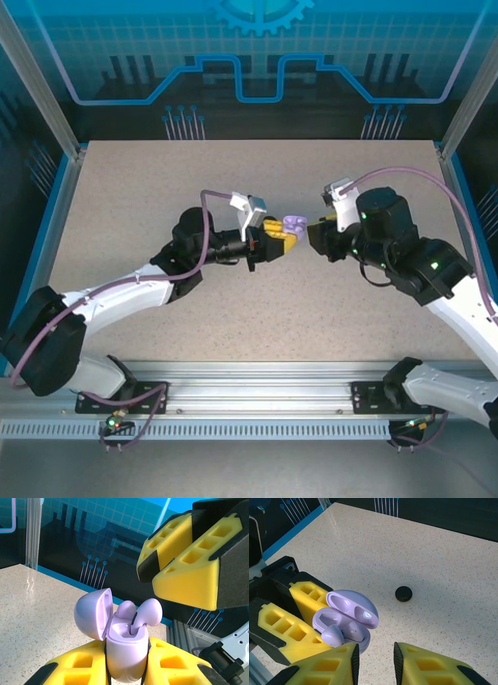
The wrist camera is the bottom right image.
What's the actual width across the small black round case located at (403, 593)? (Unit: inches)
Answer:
1.9 inches.
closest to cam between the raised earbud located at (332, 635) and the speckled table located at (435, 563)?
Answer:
The raised earbud.
